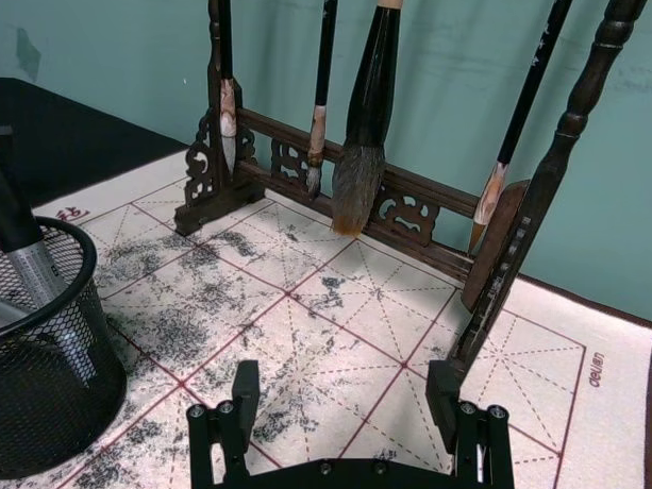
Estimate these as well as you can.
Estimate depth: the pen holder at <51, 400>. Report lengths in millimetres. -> 188 millimetres
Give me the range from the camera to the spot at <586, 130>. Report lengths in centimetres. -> 30.7 centimetres
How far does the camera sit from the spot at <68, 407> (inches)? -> 7.8 inches
